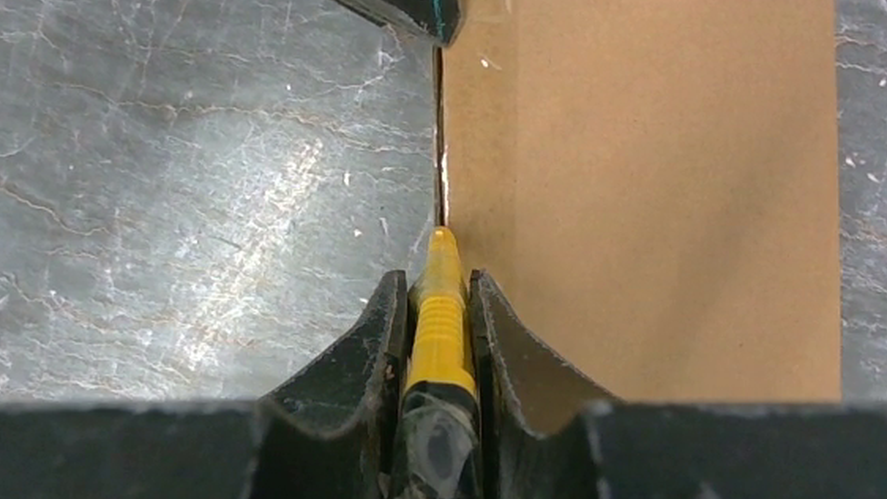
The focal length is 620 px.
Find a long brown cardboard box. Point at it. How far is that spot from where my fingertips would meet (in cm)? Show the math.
Where the fingertips would meet: at (439, 290), depth ≈ 14.9 cm
Long brown cardboard box: at (638, 101), depth ≈ 20.3 cm
Forward = object depth − fingertip depth = 20.3 − 14.9 = 5.4 cm
Right of the fingertips ≈ 6.5 cm
Down from the fingertips ≈ -5.5 cm
Total distance = √(forward² + right² + down²) = √(5.4² + 6.5² + (-5.5)²) = 10.1 cm
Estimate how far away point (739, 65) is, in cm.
20.3
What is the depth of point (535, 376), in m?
0.09
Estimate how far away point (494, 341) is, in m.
0.10
